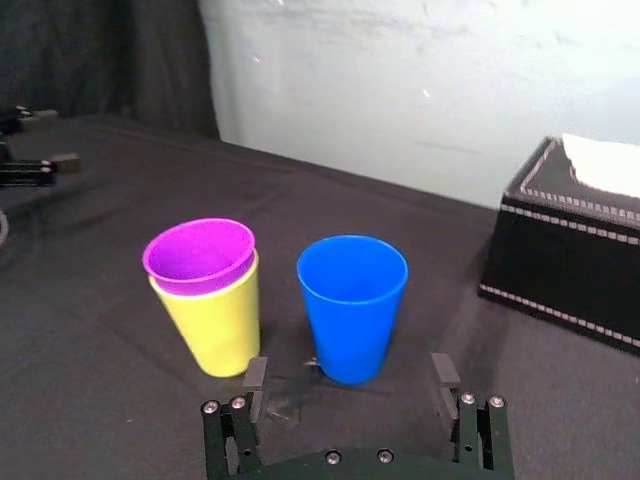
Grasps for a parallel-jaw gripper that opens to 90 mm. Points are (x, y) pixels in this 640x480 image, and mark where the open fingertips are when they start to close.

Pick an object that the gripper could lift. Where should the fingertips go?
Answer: [[284, 300], [421, 302]]

